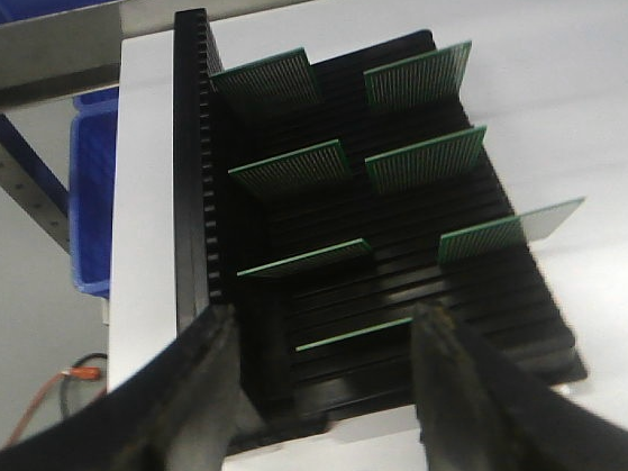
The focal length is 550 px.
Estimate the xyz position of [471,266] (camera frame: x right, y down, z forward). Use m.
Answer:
(0.085, 0.017, 0.300)

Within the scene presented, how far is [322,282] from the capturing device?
0.316 metres

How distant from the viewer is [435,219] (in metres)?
0.320

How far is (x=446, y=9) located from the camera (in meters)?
0.468

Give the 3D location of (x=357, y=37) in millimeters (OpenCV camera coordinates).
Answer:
(37, -169, 466)

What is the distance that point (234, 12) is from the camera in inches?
19.78

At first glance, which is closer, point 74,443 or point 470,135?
point 74,443

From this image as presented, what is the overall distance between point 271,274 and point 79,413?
212 millimetres

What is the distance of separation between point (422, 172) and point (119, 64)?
36.2 centimetres

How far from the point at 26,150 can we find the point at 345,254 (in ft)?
2.286

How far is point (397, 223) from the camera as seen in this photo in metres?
0.324

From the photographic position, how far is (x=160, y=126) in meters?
0.437

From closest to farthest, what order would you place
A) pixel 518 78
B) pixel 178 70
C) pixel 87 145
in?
pixel 178 70 < pixel 518 78 < pixel 87 145

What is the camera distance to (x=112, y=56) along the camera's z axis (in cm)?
52.4

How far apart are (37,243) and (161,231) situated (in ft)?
3.645

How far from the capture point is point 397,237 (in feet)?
1.046

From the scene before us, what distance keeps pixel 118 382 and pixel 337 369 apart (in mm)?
132

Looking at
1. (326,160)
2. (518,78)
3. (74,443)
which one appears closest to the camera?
(74,443)

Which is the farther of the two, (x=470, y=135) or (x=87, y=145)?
(x=87, y=145)

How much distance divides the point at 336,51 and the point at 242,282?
25.8 centimetres

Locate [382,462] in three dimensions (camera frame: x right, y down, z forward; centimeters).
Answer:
(3.5, 11.5, 28.7)

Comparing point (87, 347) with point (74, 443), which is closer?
point (74, 443)

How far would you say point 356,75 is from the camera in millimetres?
395
